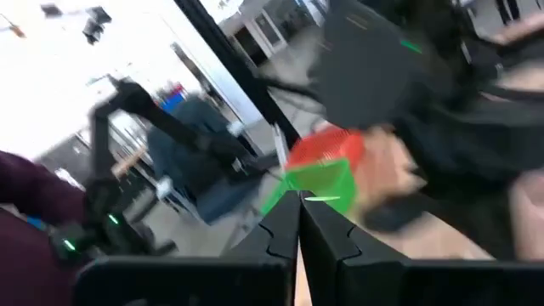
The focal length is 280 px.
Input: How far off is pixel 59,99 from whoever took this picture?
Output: Estimated at 4.28 m.
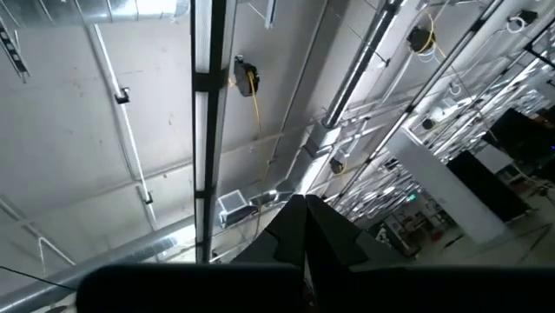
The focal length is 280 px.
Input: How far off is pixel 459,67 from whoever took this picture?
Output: Estimated at 3.99 m.
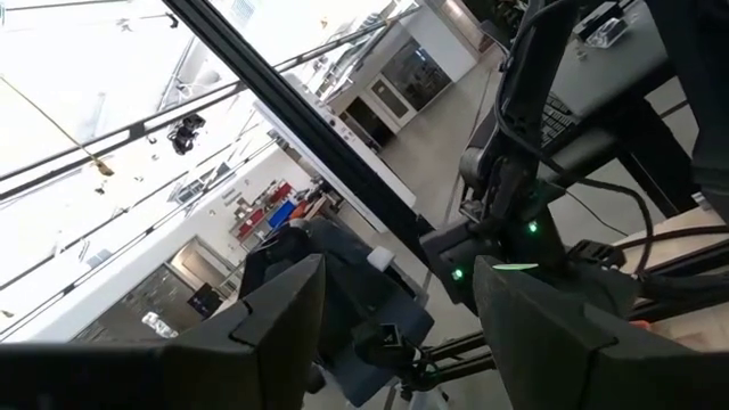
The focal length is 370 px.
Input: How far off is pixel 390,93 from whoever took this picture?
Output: Estimated at 4.98 m.
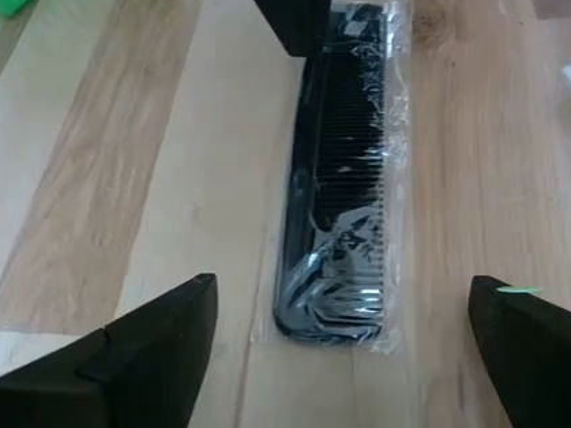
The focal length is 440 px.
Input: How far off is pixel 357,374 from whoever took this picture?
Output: Estimated at 0.11 m.
